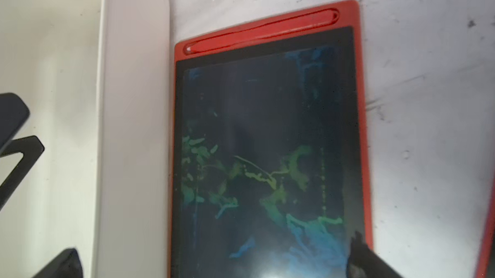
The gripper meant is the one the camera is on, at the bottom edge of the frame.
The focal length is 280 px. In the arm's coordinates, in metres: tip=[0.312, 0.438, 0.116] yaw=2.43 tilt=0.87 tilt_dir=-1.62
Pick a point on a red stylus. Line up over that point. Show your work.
Red stylus: pixel (260, 31)
Where the gripper would land: (304, 216)
Error right in the picture ≈ -0.025 m
Error up in the picture ≈ 0.117 m
Picture right, in the arm's axes = (cos(yaw), sin(yaw)) = (cos(2.43), sin(2.43)) = (-0.757, 0.653)
Picture up, in the arm's axes = (-sin(yaw), cos(yaw)) = (-0.653, -0.757)
Move = error right * picture right + error up * picture up = -0.025 * (-0.757, 0.653) + 0.117 * (-0.653, -0.757) = (-0.057, -0.105) m
Goal = tip + move = (0.312, 0.438) + (-0.057, -0.105) = (0.255, 0.333) m
Length of the move = sqrt((-0.057)^2 + (-0.105)^2) = 0.119 m
Lined up before the move (within 0.02 m)? 0.119 >= 0.02, so no
